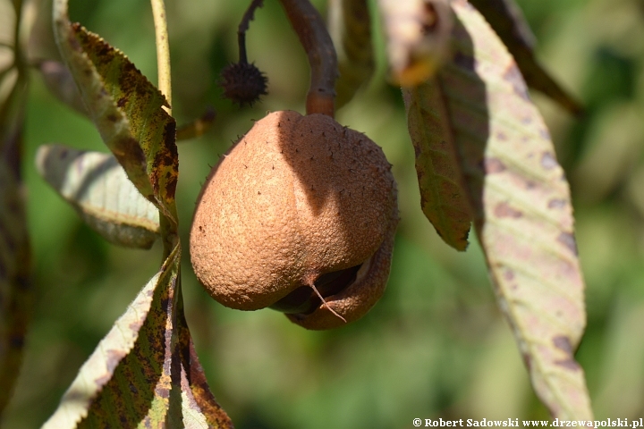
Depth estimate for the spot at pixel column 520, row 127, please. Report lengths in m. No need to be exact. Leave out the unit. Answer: 0.22
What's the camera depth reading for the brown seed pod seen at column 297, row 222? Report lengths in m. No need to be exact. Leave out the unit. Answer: 0.25
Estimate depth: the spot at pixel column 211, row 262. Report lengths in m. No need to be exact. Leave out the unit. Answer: 0.25
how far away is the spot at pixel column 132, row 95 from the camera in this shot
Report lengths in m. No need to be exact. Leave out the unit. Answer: 0.23
